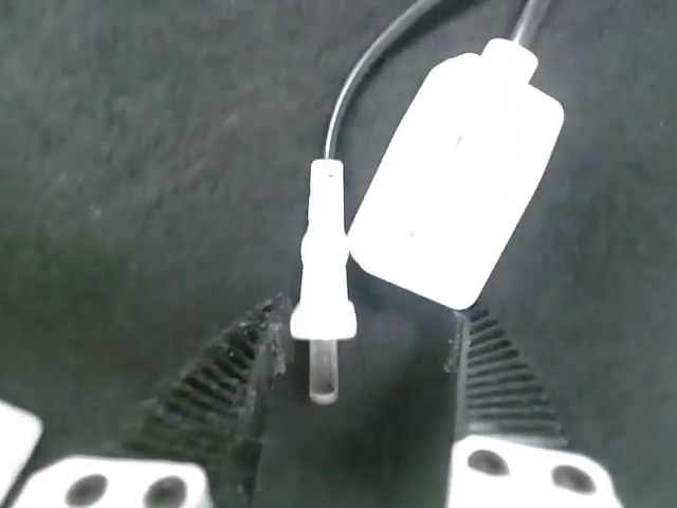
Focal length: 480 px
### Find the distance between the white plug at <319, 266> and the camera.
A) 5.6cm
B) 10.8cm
B

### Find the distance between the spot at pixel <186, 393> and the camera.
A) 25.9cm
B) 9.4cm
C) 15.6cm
B

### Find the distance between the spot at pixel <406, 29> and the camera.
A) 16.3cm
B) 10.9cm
B

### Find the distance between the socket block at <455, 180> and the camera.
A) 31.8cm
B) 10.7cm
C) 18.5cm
B

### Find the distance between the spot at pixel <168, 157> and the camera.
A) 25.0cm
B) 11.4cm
B

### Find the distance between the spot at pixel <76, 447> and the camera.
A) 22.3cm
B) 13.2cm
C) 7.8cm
B

